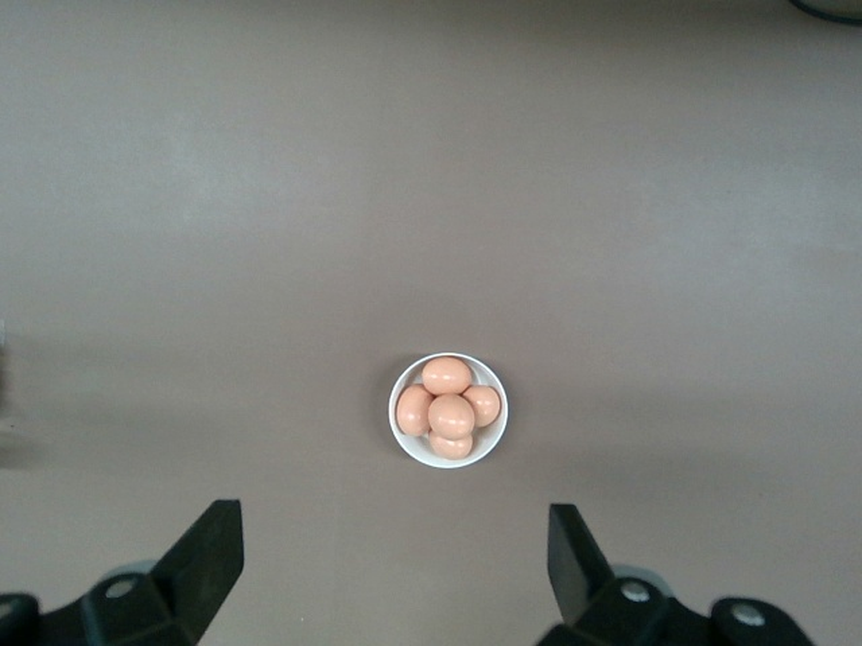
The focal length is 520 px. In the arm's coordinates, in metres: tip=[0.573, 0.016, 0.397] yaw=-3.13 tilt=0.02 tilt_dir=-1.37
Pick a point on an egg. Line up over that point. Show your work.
Egg: pixel (447, 376)
Where the gripper would land: (422, 346)
Gap right in the picture ≈ 0.026 m
Gap up in the picture ≈ -0.025 m
Picture right, in the arm's axes = (cos(yaw), sin(yaw)) = (cos(-3.13), sin(-3.13)) = (-1.000, -0.012)
Picture up, in the arm's axes = (-sin(yaw), cos(yaw)) = (0.012, -1.000)
Move = gap right × picture right + gap up × picture up = 0.026 × (-1.000, -0.012) + (-0.025) × (0.012, -1.000) = (-0.026, 0.025) m
Goal = tip + move = (0.573, 0.016) + (-0.026, 0.025) = (0.547, 0.041) m
Distance to move = √((-0.026)² + 0.025²) = 0.036 m
Lined up before moving (within 0.02 m)? 0.036 ≥ 0.02, so no
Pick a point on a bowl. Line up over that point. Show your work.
Bowl: pixel (486, 436)
Where the gripper would land: (422, 346)
Gap right in the picture ≈ 0.066 m
Gap up in the picture ≈ -0.091 m
Picture right, in the arm's axes = (cos(yaw), sin(yaw)) = (cos(-3.13), sin(-3.13)) = (-1.000, -0.012)
Picture up, in the arm's axes = (-sin(yaw), cos(yaw)) = (0.012, -1.000)
Move = gap right × picture right + gap up × picture up = 0.066 × (-1.000, -0.012) + (-0.091) × (0.012, -1.000) = (-0.067, 0.090) m
Goal = tip + move = (0.573, 0.016) + (-0.067, 0.090) = (0.506, 0.106) m
Distance to move = √((-0.067)² + 0.090²) = 0.112 m
Lined up before moving (within 0.02 m)? 0.112 ≥ 0.02, so no
